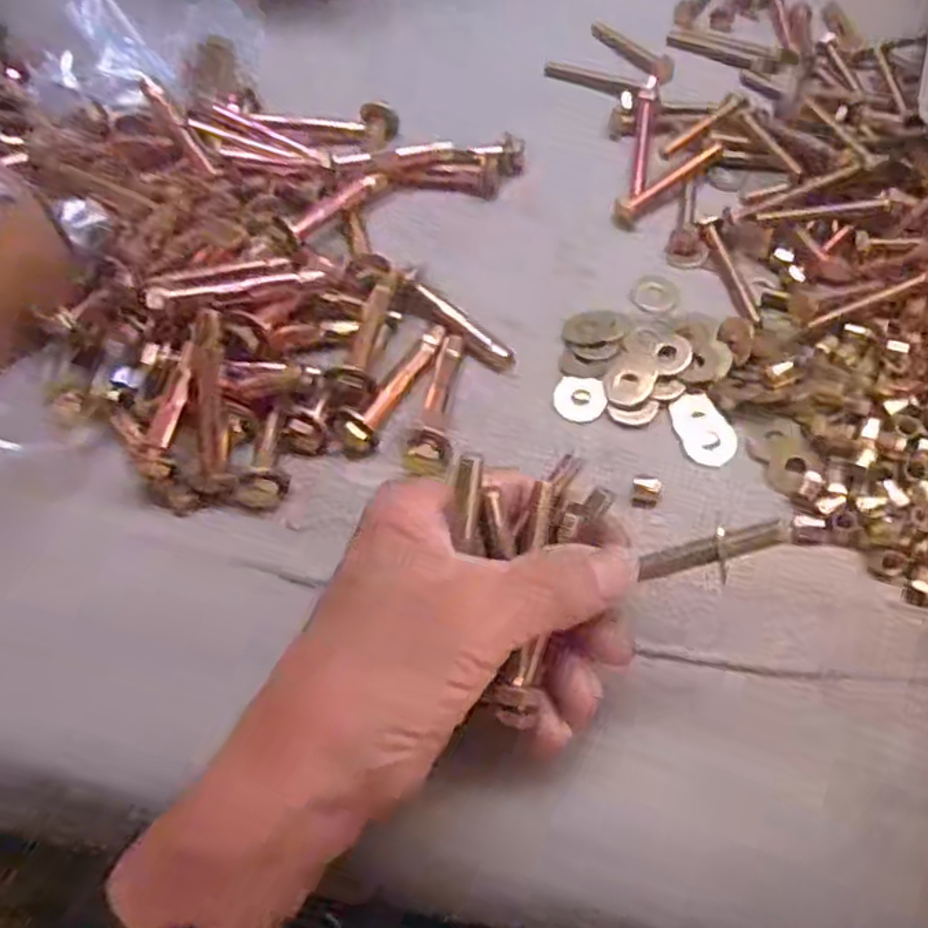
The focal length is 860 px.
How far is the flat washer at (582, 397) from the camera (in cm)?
35.4
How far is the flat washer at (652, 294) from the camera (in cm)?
38.9
